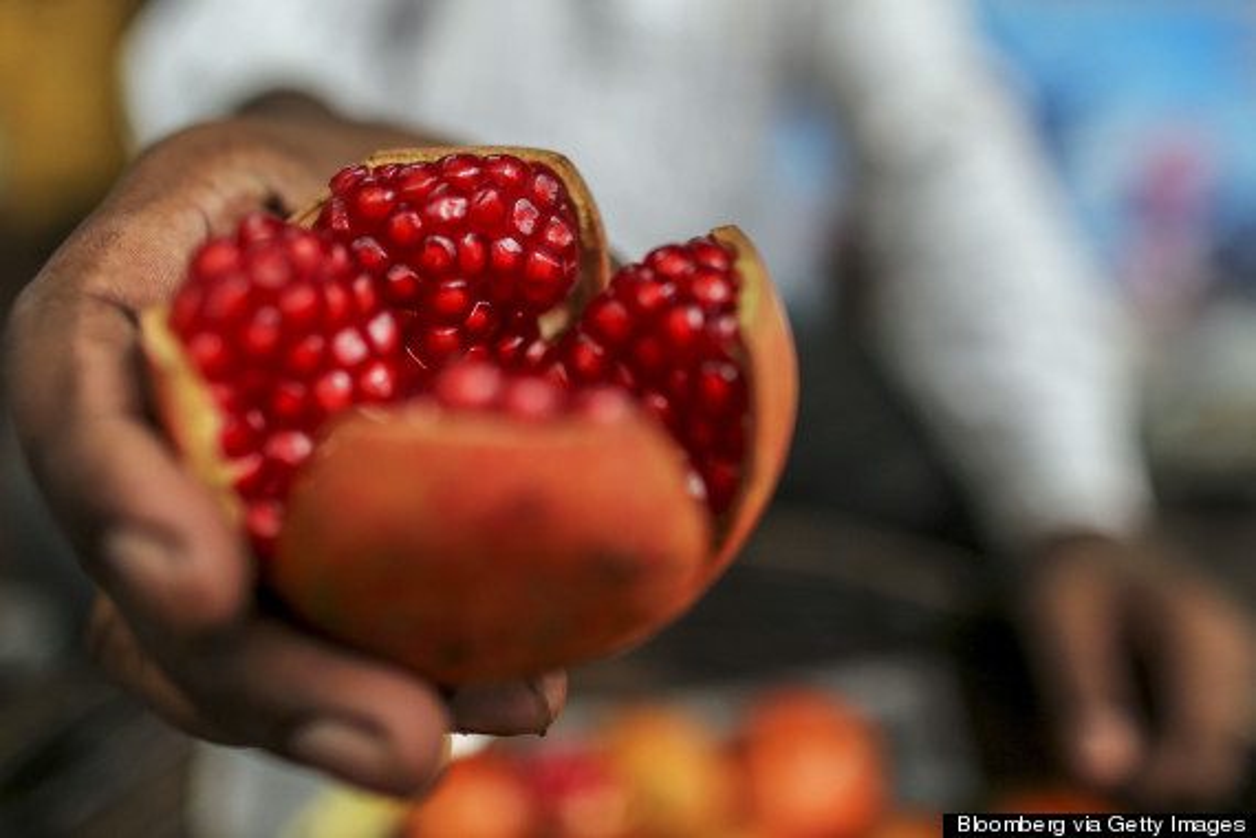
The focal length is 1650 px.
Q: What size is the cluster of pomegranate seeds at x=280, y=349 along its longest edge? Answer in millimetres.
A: 55
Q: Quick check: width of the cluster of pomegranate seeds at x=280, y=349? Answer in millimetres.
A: 37
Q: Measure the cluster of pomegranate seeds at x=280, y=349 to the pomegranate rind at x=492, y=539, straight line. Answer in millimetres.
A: 52
